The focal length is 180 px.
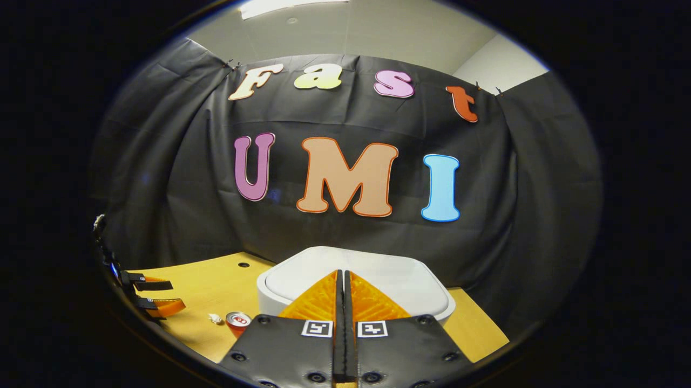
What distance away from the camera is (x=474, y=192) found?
22.22 inches

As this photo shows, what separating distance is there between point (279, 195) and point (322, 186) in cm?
17.2

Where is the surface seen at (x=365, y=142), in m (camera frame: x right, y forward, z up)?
(0.071, 0.584, 0.229)

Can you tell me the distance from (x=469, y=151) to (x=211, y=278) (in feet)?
3.995

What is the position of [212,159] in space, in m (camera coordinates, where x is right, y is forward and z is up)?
(-0.638, 0.625, 0.217)

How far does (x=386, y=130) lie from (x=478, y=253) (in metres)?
0.697

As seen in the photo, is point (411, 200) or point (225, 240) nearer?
point (411, 200)

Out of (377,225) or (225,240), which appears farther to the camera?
(225,240)

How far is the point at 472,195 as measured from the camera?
0.566m

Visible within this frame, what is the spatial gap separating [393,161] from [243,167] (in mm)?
601

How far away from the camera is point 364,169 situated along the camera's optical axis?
58.7 cm

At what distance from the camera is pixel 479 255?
0.539 meters

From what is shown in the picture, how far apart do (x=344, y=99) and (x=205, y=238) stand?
0.997 metres

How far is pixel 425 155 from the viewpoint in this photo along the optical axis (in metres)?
0.603

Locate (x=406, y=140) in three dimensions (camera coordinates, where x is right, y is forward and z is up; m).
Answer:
(0.232, 0.588, 0.251)

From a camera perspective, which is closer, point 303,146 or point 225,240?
point 303,146

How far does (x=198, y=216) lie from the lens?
2.022 ft

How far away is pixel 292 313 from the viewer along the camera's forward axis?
0.247 feet

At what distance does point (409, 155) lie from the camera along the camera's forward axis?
59.8 cm

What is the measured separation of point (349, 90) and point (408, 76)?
352 mm

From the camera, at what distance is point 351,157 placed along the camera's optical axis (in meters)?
0.583
